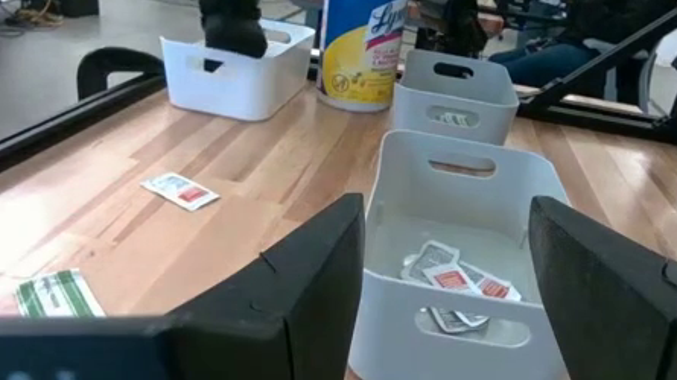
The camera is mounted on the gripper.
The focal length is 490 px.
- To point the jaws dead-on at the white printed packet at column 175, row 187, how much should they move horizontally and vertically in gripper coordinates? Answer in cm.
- Shift 21.7 centimeters left and 13.2 centimeters down.
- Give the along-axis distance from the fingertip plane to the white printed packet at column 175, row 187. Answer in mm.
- The white printed packet at column 175, row 187 is 291 millimeters ahead.
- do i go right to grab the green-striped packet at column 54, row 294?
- No.
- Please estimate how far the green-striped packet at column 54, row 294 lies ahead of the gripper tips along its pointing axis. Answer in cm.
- It's 15.3 centimeters.
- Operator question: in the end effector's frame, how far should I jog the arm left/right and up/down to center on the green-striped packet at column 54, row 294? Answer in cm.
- Go 23.2 centimeters left and 13.9 centimeters down.
